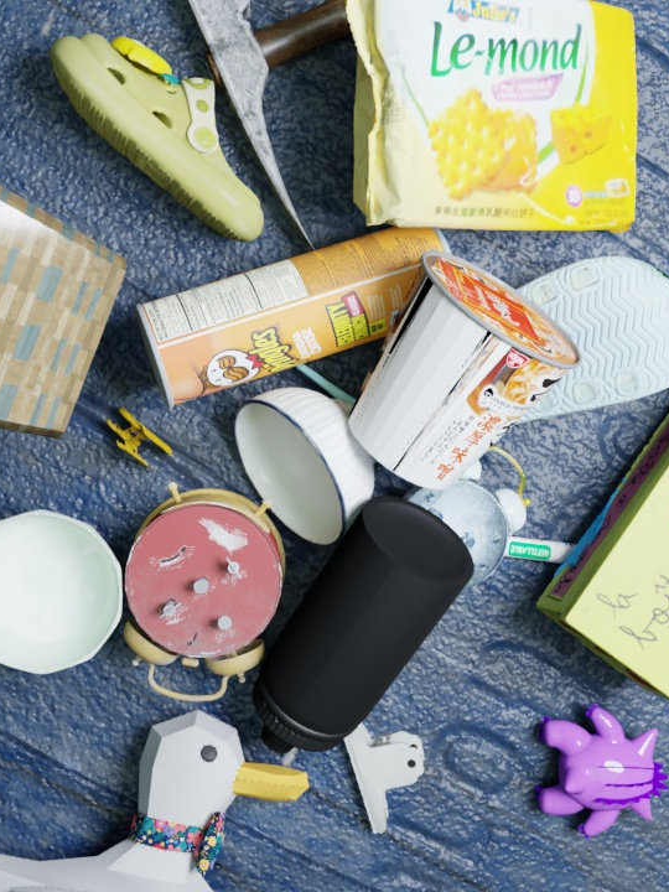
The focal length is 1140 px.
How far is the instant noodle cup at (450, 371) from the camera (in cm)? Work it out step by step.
Opposite edges: (514, 289), (375, 461)
Actual size parallel to the image plane ≈ 14.7 cm
Apparent size = sqrt((514 - 375)^2 + (461 - 289)^2) = 221 px
Distance from the camera = focal length * actual size / apparent size = 1140 * 14.7 / 221 = 75.8 cm
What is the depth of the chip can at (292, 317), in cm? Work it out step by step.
Opposite edges: (145, 341), (448, 247)
Actual size parallel to the image plane ≈ 22.3 cm
Apparent size = sqrt((448 - 145)^2 + (341 - 247)^2) = 317 px
Distance from the camera = focal length * actual size / apparent size = 1140 * 22.3 / 317 = 80.2 cm
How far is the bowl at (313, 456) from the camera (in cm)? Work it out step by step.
Opposite edges: (257, 395), (338, 537)
Actual size parallel to the image plane ≈ 11.7 cm
Apparent size = sqrt((338 - 257)^2 + (537 - 395)^2) = 163 px
Distance from the camera = focal length * actual size / apparent size = 1140 * 11.7 / 163 = 81.8 cm
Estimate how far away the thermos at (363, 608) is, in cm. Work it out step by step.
Opposite edges: (439, 517), (267, 746)
Actual size parallel to the image plane ≈ 20.2 cm
Apparent size = sqrt((439 - 267)^2 + (746 - 517)^2) = 286 px
Distance from the camera = focal length * actual size / apparent size = 1140 * 20.2 / 286 = 80.5 cm
